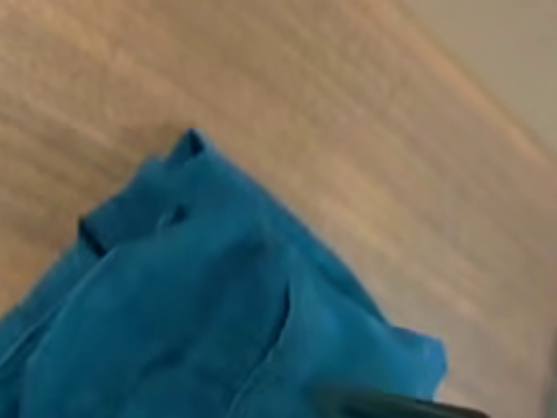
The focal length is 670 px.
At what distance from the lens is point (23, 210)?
11.01 inches

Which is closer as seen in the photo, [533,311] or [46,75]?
[46,75]

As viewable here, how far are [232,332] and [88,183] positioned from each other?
0.315 feet

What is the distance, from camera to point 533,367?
20.87 inches

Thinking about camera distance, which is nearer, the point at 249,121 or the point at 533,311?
the point at 249,121

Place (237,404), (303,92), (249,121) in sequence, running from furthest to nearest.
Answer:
(303,92)
(249,121)
(237,404)

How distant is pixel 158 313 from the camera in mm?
288

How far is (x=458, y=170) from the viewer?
511 mm

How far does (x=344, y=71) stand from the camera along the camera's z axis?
444 millimetres

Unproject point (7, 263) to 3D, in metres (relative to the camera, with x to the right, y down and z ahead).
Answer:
(-0.115, 0.023, 0.270)

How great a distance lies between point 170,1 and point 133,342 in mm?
184

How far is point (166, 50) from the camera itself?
1.145ft

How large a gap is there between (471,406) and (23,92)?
13.90 inches

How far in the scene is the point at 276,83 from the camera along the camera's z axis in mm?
400

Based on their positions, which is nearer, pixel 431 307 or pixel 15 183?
pixel 15 183

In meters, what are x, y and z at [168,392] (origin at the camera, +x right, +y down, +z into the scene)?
(-0.048, 0.079, 0.285)

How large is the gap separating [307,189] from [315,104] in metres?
0.055

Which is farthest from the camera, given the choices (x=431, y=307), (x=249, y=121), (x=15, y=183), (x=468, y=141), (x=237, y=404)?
(x=468, y=141)

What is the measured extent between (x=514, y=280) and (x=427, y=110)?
0.145 m

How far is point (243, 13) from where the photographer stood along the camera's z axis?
0.392 meters

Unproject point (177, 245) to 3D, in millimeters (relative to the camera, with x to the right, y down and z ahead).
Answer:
(-46, 16, 298)

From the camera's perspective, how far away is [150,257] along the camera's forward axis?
0.290 metres

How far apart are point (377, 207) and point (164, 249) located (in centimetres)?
18.5
